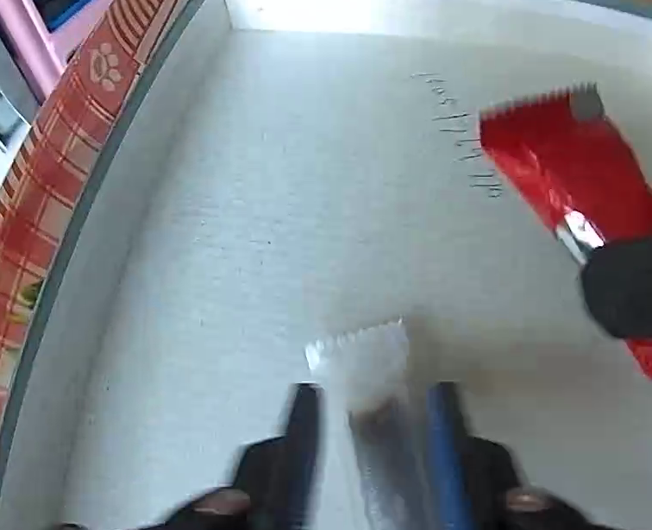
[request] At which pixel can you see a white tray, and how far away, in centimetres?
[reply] x=247, y=129, 18.3 cm
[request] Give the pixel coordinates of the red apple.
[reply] I can't tell, because I don't see any red apple.
